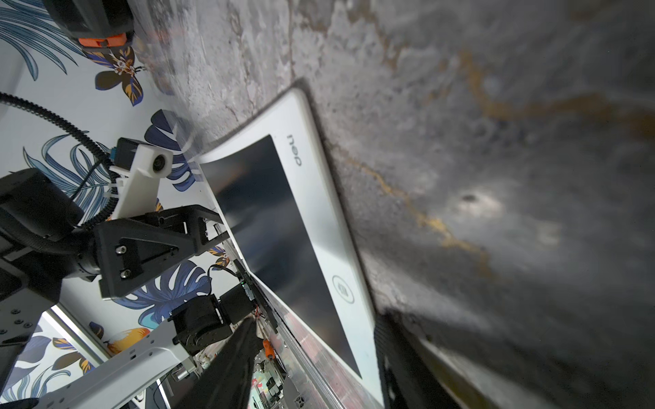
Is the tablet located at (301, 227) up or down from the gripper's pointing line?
It's up.
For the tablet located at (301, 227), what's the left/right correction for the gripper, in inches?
Approximately 0.4 in left.
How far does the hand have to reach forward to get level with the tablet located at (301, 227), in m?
Still 0.034 m.
